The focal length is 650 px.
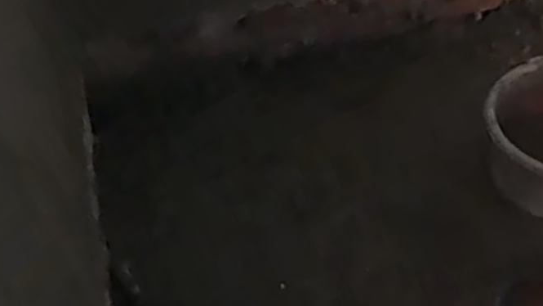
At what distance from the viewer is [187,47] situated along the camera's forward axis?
1145 millimetres

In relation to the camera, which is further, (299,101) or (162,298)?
(299,101)

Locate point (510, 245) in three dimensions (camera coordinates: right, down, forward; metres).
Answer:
(0.396, 0.153, 1.097)

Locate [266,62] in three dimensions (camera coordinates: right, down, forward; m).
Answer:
(-0.010, -0.171, 1.237)

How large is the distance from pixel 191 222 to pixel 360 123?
0.379 m

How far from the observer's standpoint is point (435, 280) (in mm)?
1059

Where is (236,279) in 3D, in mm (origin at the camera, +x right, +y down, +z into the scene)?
(-55, 196, 993)

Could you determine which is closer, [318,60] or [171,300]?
[171,300]

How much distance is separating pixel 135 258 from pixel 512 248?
24.29 inches

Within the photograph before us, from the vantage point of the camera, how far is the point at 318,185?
1146 millimetres

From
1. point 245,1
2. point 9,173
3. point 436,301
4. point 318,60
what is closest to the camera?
point 9,173

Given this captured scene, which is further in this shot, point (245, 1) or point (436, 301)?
point (245, 1)

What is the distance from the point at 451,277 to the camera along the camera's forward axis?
1059mm

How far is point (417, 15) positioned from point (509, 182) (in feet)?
1.284

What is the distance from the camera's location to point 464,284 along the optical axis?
1.050 meters

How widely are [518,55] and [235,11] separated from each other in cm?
54.2

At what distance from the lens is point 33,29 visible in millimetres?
999

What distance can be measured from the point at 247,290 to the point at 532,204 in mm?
462

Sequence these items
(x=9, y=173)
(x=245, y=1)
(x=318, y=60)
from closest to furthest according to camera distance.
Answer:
(x=9, y=173) → (x=245, y=1) → (x=318, y=60)

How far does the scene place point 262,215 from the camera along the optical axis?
1.090 m

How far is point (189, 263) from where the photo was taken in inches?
39.55

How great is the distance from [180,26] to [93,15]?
14.9 centimetres

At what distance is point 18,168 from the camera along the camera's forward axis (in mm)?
925
